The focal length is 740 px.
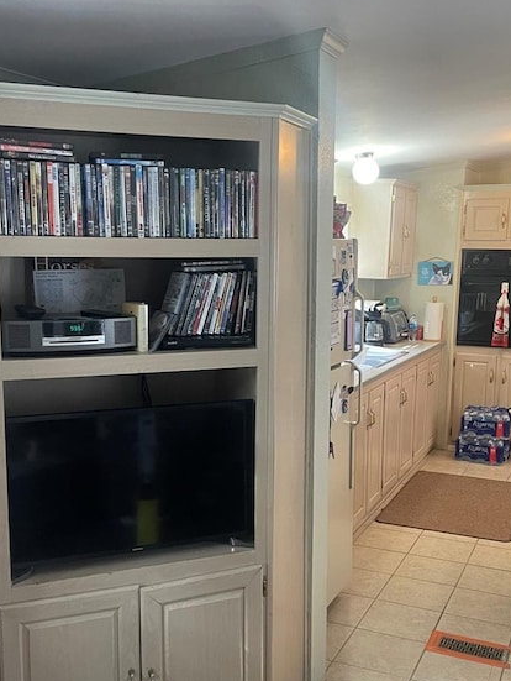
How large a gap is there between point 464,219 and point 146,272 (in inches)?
156

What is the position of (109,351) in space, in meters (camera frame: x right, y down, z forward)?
(-0.45, 0.04, 2.28)

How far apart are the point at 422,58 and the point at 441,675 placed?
2.46 meters

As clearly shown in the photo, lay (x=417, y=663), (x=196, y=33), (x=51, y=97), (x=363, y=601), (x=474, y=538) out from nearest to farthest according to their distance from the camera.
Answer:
(x=51, y=97), (x=196, y=33), (x=417, y=663), (x=363, y=601), (x=474, y=538)

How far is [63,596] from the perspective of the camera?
224 centimetres

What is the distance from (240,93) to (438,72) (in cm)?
90

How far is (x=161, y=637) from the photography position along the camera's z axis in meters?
2.36

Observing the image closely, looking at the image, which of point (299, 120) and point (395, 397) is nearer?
point (299, 120)

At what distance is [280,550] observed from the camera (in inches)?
101

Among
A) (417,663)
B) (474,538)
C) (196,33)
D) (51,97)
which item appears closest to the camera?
(51,97)

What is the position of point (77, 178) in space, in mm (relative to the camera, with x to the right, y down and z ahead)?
(-521, -471, 2197)

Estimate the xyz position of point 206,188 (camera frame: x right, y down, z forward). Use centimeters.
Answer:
(-15, -47, 235)

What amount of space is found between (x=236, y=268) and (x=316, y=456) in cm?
80

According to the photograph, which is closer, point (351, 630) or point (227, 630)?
point (227, 630)

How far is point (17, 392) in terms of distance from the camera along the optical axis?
252cm

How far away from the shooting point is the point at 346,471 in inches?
141

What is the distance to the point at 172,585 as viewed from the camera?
2372 mm

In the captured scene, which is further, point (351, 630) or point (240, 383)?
point (351, 630)

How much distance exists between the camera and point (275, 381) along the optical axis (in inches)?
97.0

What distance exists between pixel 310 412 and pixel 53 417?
3.15 ft

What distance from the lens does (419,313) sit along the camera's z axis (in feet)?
21.1

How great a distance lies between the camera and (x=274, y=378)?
2452 mm

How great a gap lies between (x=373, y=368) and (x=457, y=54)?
2.20 meters
